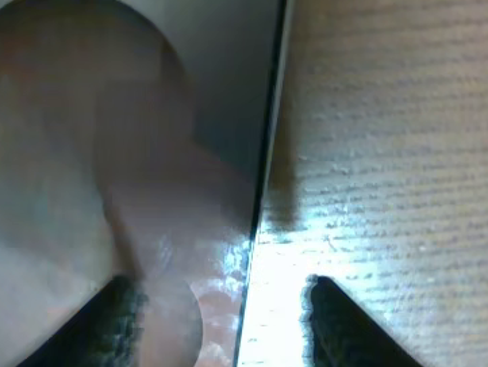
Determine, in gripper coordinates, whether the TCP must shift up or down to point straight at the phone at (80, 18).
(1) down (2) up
2

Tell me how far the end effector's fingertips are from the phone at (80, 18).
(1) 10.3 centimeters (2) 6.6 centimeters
2

